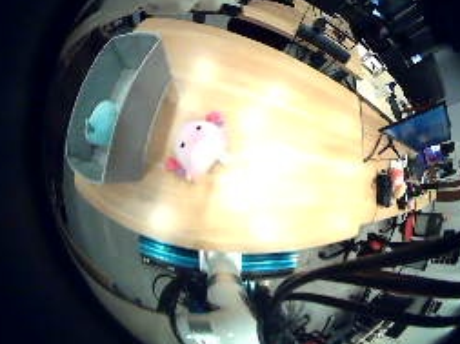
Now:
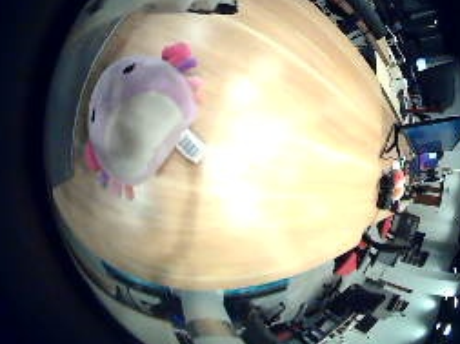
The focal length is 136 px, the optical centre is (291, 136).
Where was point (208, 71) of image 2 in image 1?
[228, 121]
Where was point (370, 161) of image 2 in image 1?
[355, 163]
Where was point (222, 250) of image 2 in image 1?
[240, 218]
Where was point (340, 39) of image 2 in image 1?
[311, 75]
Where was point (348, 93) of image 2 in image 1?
[320, 115]
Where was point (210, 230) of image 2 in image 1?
[234, 204]
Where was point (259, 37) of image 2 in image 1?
[252, 96]
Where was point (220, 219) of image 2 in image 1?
[240, 197]
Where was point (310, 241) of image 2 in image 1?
[301, 221]
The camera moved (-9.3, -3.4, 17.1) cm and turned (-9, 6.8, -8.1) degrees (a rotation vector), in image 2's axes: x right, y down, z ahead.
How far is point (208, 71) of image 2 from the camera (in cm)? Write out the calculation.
Match in image 1: (228, 121)
Lens distortion: too large to triangulate
Depth by eye ≈ 16.4 cm
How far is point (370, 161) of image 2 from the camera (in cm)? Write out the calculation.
Match in image 1: (355, 163)
Lens distortion: too large to triangulate
Depth by eye ≈ 44.0 cm
